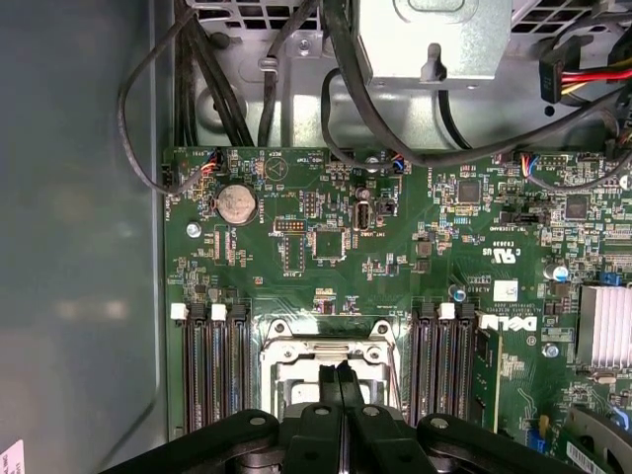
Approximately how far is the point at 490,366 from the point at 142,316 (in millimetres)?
172

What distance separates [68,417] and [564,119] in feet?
0.802

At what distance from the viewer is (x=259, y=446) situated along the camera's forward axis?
3.97 inches

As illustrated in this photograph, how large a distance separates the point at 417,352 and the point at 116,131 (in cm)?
18.1

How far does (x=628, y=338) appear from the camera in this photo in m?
0.204

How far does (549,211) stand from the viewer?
20.7 cm

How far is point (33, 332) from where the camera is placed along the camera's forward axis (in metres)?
0.117

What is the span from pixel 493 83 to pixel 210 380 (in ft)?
0.743

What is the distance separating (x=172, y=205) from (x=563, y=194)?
0.209 m

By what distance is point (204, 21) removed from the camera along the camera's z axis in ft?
0.645

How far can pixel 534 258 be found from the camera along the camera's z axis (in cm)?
21.0

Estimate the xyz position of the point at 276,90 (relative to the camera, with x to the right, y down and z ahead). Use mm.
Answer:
(-21, -86, 218)

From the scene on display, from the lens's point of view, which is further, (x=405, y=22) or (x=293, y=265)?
(x=293, y=265)

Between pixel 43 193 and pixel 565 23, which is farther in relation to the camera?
pixel 565 23

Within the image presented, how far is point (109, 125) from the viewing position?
15.9 cm

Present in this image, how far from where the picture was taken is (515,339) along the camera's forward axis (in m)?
0.213

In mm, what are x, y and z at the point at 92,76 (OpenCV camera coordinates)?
(-84, -64, 146)

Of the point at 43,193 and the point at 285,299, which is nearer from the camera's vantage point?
the point at 43,193

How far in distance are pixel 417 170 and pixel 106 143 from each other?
0.483ft

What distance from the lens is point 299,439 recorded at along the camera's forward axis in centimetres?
9.2

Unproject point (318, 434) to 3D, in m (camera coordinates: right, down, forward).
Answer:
(0.001, 0.047, 0.096)
